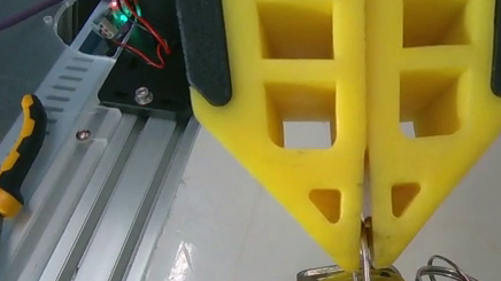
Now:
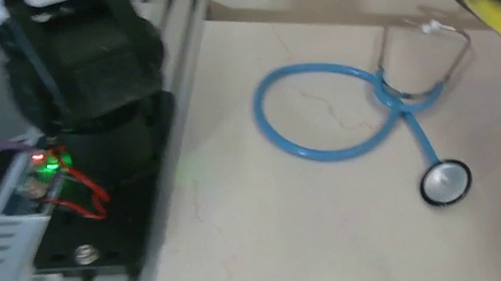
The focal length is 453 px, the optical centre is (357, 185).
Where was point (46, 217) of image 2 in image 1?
[114, 59]
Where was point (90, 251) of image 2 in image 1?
[146, 93]
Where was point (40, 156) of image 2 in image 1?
[116, 3]
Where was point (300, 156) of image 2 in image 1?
hidden
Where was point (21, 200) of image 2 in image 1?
[97, 41]
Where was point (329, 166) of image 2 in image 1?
hidden
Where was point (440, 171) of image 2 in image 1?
hidden
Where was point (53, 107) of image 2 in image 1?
out of view
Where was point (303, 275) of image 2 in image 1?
hidden
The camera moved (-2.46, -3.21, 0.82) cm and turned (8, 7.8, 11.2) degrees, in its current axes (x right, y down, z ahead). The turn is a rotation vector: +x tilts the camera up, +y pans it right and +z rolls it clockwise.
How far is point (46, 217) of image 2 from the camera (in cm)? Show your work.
In image 1: (114, 59)
Lens distortion: small
Without the rotation = (114, 59) rotated by (-8, -7.8, -11.2) degrees = (19, 175)
Shift in y = 175 - 217 = -42 px
Pixels from centre = 175 - 185 = -10 px
Depth = (focal length * move down - pixels from centre * move ahead) / shift = (453 * (-3.21) - (-10) * 0.82) / (-42) = (-1454.13 - (-8.2)) / (-42) = -1445.93 / (-42) = 34.4 cm
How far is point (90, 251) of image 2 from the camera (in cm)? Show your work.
In image 1: (146, 93)
Lens distortion: small
Without the rotation = (146, 93) rotated by (-8, -7.8, -11.2) degrees = (60, 204)
Shift in y = 204 - 251 = -47 px
Pixels from centre = 204 - 185 = 19 px
Depth = (focal length * move down - pixels from centre * move ahead) / shift = (453 * (-3.21) - 19 * 0.82) / (-47) = (-1454.13 - 15.58) / (-47) = -1469.71 / (-47) = 31.3 cm
